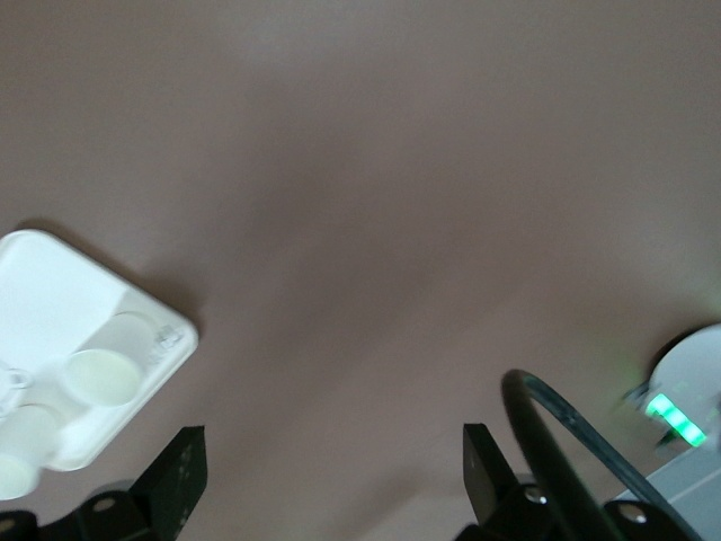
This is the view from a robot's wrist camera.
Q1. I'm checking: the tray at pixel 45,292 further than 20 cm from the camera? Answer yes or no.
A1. yes

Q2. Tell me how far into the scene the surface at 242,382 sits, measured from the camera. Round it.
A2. approx. 56 cm

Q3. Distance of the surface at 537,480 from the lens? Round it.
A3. approx. 10 cm

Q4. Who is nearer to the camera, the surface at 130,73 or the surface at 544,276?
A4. the surface at 130,73

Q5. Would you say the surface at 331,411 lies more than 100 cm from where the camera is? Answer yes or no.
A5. no

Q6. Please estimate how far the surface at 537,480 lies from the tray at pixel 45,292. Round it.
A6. approx. 54 cm

